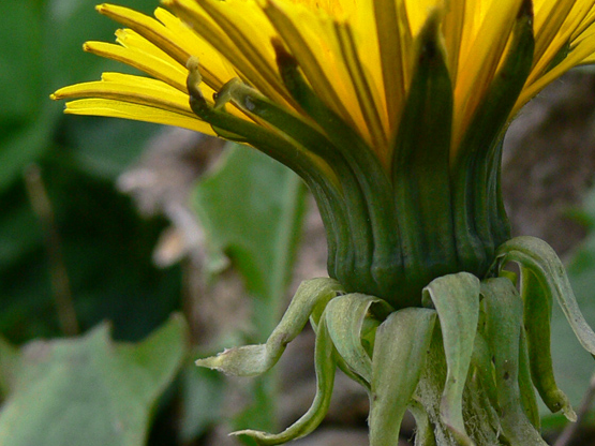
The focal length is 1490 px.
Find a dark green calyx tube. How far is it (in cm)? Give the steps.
Location: (425, 197)
Endpoints: (403, 307), (437, 15)
Size in pixels = √((437 − 403)² + (307 − 15)²) = 294 px
Physical size ≈ 1.7 cm
Distance from the camera = focal length × physical size ÷ size in pixels = 1490 × 1.7 ÷ 294 = 8.6 cm
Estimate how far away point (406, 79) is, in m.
0.08
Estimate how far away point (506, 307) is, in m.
0.08
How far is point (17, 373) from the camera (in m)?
0.14
